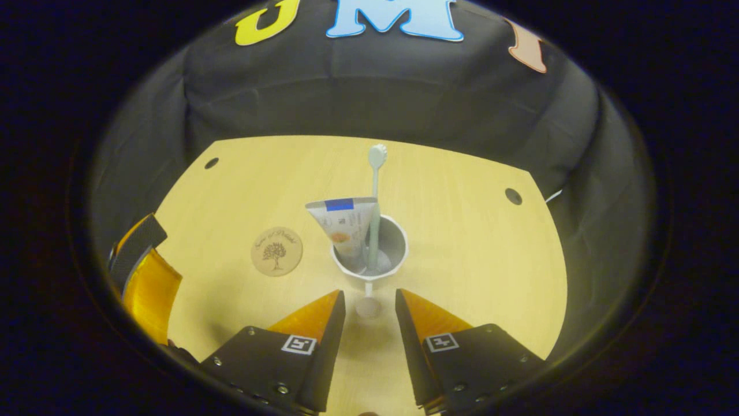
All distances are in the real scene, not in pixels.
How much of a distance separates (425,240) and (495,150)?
0.45 meters

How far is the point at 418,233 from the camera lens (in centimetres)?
29.2

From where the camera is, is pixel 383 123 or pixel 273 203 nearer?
pixel 273 203

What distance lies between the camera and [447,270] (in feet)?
0.83

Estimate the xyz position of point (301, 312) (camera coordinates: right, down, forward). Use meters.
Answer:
(-0.046, 0.076, 0.103)

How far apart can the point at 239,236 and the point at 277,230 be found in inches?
3.21

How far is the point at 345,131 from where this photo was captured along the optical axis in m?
0.54

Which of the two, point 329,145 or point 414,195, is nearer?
point 414,195

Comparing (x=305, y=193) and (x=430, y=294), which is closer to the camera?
(x=430, y=294)

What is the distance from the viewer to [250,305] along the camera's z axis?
0.20m

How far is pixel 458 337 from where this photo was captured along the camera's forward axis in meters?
0.06

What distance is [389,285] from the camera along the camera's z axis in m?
0.24

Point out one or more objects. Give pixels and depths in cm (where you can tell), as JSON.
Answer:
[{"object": "pale green toothbrush", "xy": [376, 202]}, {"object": "pale wooden desktop", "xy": [462, 242], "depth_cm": 28.1}, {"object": "small white cup", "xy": [369, 253]}, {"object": "white toothpaste tube", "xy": [344, 228], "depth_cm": 13.0}, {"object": "round brown coaster", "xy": [276, 251], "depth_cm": 25.8}]

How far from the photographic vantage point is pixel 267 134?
0.58m

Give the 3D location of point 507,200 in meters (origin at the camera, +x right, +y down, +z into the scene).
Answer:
(0.315, -0.033, 0.344)

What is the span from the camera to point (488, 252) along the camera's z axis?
268mm

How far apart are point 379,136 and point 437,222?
0.38m

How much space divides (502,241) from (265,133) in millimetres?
828
